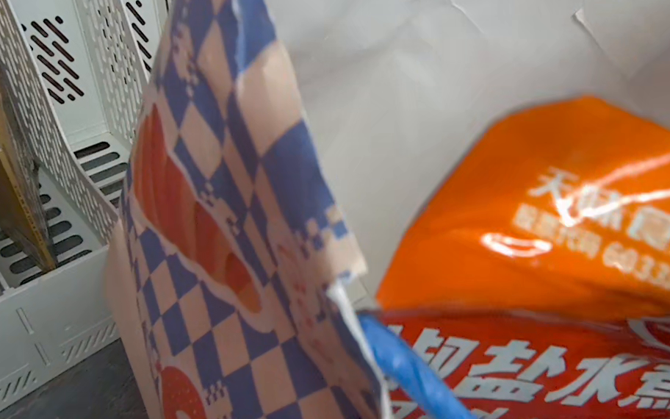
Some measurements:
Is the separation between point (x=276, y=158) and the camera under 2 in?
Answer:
No.
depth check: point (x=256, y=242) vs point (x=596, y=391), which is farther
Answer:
point (x=596, y=391)
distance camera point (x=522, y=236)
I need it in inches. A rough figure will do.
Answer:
3
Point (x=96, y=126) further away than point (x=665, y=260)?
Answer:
Yes.
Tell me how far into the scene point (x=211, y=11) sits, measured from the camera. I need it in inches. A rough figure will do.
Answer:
3
